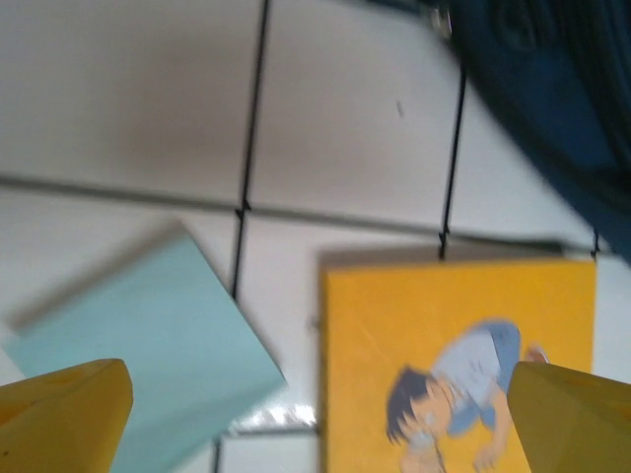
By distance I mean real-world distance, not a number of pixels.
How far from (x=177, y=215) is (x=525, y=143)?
0.159m

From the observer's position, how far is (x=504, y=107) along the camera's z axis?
0.568 ft

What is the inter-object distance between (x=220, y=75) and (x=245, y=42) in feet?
0.058

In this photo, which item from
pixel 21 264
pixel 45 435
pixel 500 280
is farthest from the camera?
pixel 500 280

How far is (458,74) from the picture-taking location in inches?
7.44

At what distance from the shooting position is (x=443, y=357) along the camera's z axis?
185 millimetres

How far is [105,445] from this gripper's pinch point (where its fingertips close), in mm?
49

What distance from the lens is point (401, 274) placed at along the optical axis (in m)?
0.176

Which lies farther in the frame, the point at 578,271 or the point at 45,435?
the point at 578,271

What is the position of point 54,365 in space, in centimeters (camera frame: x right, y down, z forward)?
(-9.6, 4.7, 14.3)

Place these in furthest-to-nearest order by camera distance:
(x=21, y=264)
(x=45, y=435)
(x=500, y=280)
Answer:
(x=500, y=280)
(x=21, y=264)
(x=45, y=435)

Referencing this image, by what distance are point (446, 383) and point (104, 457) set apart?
15.1 centimetres

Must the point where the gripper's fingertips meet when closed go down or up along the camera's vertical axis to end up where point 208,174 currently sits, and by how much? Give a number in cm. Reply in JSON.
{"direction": "up", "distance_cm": 6.1}

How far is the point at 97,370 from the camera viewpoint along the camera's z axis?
8.3 cm

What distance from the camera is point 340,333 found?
0.171 meters

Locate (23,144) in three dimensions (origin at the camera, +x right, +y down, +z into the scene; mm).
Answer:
(-110, -36, 146)

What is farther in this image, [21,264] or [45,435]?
[21,264]

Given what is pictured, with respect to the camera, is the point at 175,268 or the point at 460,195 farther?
the point at 460,195

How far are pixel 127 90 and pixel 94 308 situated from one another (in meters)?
0.086

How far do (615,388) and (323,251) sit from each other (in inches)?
4.67

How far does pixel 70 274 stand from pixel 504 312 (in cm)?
19.4

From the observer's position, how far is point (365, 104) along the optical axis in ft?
0.585

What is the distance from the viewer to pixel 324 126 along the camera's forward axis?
174 mm

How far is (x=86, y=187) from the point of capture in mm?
152

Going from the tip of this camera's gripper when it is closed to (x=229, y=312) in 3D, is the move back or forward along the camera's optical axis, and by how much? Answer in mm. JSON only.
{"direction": "forward", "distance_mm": 65}

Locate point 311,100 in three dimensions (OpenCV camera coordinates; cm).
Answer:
(-0.1, -6.1, 17.2)

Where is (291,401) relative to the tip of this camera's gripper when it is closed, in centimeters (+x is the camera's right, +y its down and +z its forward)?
(-1.2, 4.1, 8.5)
